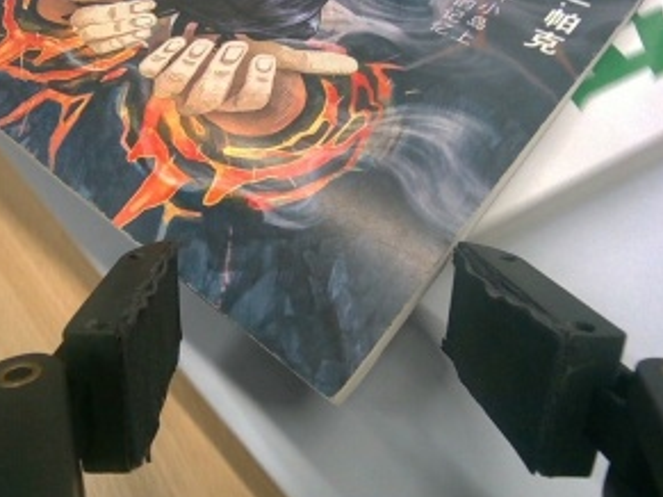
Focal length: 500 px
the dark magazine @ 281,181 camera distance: 97 millimetres
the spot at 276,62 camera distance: 112 millimetres
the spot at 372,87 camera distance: 108 millimetres
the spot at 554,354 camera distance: 68 millimetres
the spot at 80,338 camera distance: 60 millimetres
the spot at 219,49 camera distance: 116 millimetres
